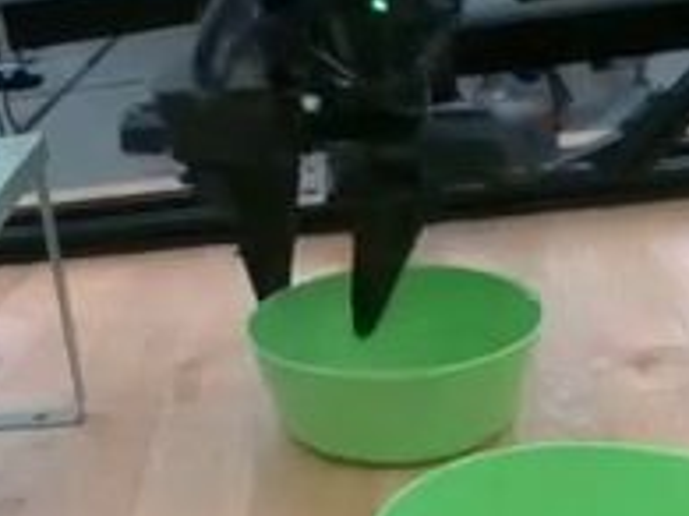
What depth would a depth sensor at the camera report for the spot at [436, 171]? 45.2 centimetres.
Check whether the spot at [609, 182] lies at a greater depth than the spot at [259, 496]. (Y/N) Y.
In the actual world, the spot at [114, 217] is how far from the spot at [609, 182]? 30.9 centimetres.
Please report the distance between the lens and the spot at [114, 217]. 78.4 centimetres.
